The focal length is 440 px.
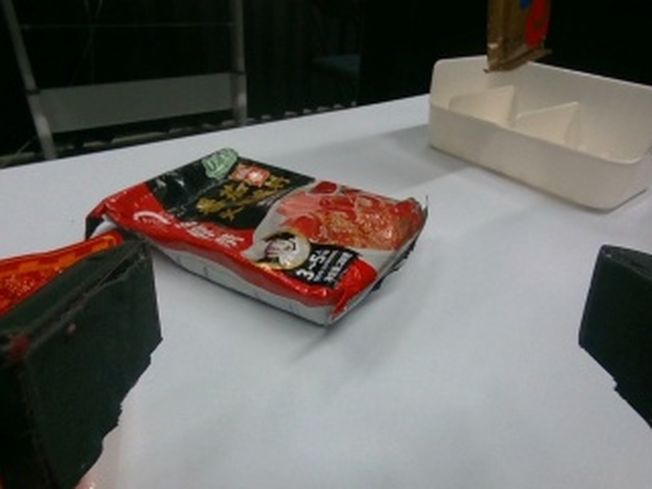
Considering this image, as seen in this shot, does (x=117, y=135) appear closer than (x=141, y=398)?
No

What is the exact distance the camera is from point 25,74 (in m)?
1.392

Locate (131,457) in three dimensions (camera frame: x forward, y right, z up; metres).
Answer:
(0.179, -0.079, -0.087)

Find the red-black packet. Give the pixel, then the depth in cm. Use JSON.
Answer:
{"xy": [274, 231], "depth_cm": 27.4}

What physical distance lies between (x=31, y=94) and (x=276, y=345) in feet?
5.232

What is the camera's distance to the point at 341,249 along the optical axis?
249mm

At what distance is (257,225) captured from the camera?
0.291 m

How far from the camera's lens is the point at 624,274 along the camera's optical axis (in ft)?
0.259

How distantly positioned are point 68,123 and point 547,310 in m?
1.739

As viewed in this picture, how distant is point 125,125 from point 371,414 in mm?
2234

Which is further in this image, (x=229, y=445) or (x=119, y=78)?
(x=119, y=78)

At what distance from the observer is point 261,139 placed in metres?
0.508

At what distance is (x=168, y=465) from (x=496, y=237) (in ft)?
0.922

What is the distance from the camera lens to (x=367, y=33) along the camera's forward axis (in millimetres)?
1508

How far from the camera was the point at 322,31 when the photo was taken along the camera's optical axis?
2.474 m

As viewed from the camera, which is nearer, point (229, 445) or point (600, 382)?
point (229, 445)

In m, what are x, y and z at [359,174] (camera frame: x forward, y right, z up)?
(0.439, 0.033, 0.069)

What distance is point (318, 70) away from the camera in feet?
6.298
